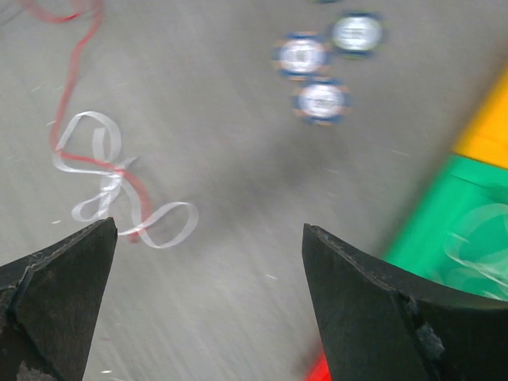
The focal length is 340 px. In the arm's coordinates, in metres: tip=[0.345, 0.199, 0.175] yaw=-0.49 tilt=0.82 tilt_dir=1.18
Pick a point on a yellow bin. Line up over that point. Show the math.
Yellow bin: pixel (505, 136)
Where the gripper would land: (229, 197)
Gap right in the picture ≈ 0.194 m
Gap up in the picture ≈ 0.050 m
Picture right, in the arm's axes = (cos(yaw), sin(yaw)) = (cos(-0.49), sin(-0.49)) = (0.882, -0.471)
Picture up, in the arm's axes = (-sin(yaw), cos(yaw)) = (0.471, 0.882)
Move = gap right × picture right + gap up × picture up = 0.194 × (0.882, -0.471) + 0.050 × (0.471, 0.882) = (0.195, -0.047) m
New position = tip + move = (0.345, 0.199) + (0.195, -0.047) = (0.540, 0.152) m
Length of the move = √(0.195² + (-0.047)²) = 0.201 m
Already lined up (within 0.02 m)? 0.201 ≥ 0.02, so no
